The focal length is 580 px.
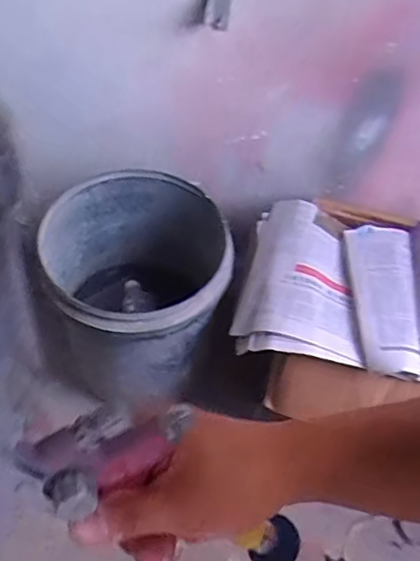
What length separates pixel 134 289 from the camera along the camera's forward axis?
113.6cm

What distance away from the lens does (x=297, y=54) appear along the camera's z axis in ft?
3.04

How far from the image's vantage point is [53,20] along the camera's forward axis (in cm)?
98.2

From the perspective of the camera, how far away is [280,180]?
1.10 metres

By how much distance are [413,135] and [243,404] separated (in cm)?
62.7

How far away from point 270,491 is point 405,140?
0.80m

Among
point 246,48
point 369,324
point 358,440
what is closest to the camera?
point 358,440

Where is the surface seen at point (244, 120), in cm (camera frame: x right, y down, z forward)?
(6.0, -27.7, 101.9)

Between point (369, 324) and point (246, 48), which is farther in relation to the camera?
point (246, 48)

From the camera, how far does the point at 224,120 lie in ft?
3.44

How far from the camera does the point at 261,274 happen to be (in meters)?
0.96

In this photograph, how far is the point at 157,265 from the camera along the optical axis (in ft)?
3.95

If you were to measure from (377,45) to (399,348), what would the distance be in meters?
0.45

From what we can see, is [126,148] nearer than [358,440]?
No

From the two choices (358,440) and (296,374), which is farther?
(296,374)

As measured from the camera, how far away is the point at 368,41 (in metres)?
0.88

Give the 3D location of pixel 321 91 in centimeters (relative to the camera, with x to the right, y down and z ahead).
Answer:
(17.6, -29.9, 93.1)

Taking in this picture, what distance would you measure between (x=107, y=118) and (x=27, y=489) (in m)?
0.93

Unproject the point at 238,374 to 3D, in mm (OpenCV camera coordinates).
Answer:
(58, 193, 1198)

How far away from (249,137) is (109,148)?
286 millimetres

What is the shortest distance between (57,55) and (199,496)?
36.54 inches

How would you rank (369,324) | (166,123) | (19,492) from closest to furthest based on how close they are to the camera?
(19,492) → (369,324) → (166,123)

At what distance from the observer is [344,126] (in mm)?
968
